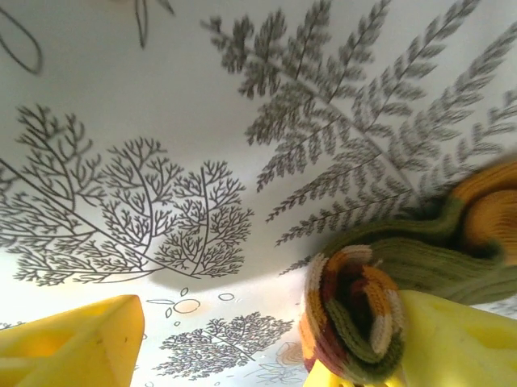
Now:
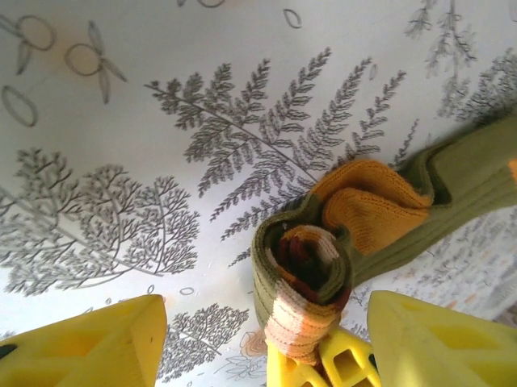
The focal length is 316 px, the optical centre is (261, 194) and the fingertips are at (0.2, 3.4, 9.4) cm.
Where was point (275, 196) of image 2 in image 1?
[352, 198]
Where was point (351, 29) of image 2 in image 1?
out of view
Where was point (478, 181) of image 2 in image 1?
out of view
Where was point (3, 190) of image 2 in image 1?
[3, 160]
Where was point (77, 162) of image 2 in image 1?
[99, 131]
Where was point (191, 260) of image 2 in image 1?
[236, 264]
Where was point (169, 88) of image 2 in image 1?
[236, 31]
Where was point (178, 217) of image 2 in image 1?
[226, 213]
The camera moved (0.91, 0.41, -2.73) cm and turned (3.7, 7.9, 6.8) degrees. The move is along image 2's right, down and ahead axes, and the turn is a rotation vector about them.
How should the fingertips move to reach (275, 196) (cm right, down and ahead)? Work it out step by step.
Match in image 1: (352, 198)
Lens distortion: small
Without the rotation = (352, 198) rotated by (-3.7, -7.9, -6.8) degrees = (308, 210)
Parallax in x = 308 - 275 = 33 px
Pixels from centre = 308 - 261 = 47 px
Depth = (focal length · move right - pixels from centre · move ahead) / parallax = (316 · 0.91 - 47 · (-2.73)) / 33 = (287.56 - (-128.31)) / 33 = 415.87 / 33 = 12.6 cm
Right of the camera = (x - centre x) · depth / focal length = (275 - 261) · 12.6 / 316 = 0.6 cm
Down from the camera = (y - centre y) · depth / focal length = (196 - 194) · 12.6 / 316 = 0.1 cm
From the fingertips = (right, down, depth) - fingertips = (0.6, 0.1, 12.6) - (0.2, 3.4, 9.4) = (0.4, -3.3, 3.2) cm
Would closing now pinch that exact spot? no
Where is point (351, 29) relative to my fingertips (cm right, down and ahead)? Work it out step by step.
Match in image 1: out of view, so can't triangulate
Depth by eye ≈ 9.5 cm
Right of the camera = (x - centre x) · depth / focal length = (351 - 261) · 9.5 / 316 = 2.7 cm
Down from the camera = (y - centre y) · depth / focal length = (29 - 194) · 9.5 / 316 = -5.0 cm
From the fingertips = (right, down, depth) - fingertips = (2.7, -5.0, 9.5) - (0.2, 3.4, 9.4) = (2.5, -8.4, 0.1) cm
Would closing now pinch that exact spot? no
